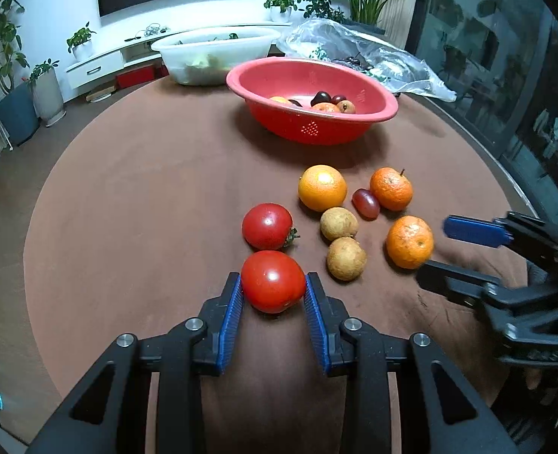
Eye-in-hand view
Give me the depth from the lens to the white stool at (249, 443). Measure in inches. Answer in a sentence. The camera can't see the white stool from here.
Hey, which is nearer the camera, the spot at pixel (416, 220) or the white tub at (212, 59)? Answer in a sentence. The nearer to the camera, of the spot at pixel (416, 220) and the white tub at (212, 59), is the spot at pixel (416, 220).
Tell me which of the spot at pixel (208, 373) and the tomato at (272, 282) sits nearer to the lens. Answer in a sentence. Comparing the spot at pixel (208, 373) with the tomato at (272, 282), the nearer to the camera is the spot at pixel (208, 373).
